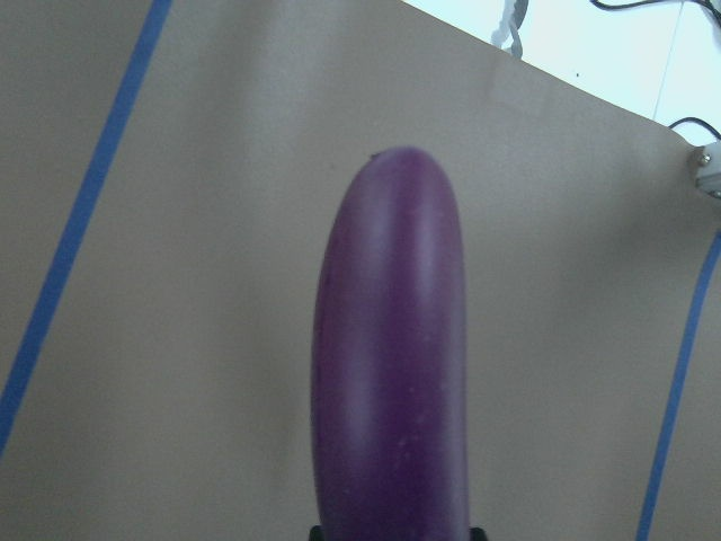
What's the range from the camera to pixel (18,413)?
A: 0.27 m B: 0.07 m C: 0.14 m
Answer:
A
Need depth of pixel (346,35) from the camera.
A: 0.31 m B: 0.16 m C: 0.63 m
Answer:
A
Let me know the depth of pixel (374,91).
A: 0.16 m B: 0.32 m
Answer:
B
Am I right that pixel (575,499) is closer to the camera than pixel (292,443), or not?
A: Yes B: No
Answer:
B
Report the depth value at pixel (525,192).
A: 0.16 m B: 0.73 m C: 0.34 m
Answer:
C
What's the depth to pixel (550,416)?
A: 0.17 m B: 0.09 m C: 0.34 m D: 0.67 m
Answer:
C
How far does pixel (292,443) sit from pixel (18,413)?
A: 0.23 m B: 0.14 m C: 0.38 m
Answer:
B
